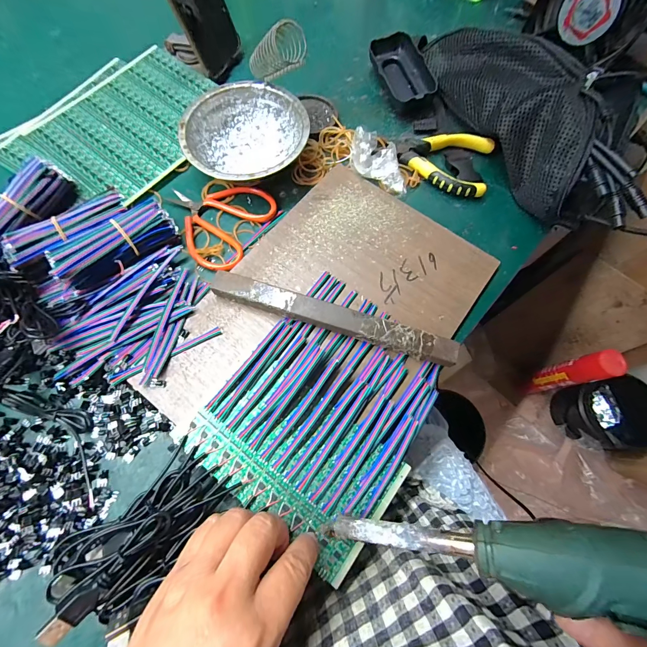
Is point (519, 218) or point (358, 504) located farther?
point (519, 218)

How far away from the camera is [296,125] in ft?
1.084

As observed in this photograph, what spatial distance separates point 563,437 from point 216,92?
1153mm

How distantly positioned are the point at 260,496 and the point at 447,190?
1.125 feet

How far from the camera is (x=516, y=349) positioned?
939mm

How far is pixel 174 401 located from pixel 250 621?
0.159 metres

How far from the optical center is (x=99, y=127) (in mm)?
354

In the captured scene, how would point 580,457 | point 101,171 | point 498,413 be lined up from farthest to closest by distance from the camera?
point 498,413 → point 580,457 → point 101,171

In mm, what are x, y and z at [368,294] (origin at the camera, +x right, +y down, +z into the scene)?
(42, -27, 294)

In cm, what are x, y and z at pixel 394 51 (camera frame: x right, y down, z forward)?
(8.9, -34.2, 39.4)

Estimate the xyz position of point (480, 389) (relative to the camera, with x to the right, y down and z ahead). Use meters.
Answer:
(0.494, 0.208, 0.989)

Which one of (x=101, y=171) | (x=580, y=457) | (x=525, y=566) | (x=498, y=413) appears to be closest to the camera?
(x=525, y=566)

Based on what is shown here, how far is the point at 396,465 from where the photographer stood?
0.798 ft

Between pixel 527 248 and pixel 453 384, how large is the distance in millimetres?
721

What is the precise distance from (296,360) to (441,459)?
25.0 cm

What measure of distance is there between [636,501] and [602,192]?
1096mm

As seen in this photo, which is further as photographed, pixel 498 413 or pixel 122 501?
pixel 498 413

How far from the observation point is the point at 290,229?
315 millimetres

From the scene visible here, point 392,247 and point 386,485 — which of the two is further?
point 392,247

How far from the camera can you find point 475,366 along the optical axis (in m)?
1.026

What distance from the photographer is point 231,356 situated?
271 millimetres

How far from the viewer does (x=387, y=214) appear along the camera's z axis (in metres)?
0.325

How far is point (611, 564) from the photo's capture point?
0.489 feet
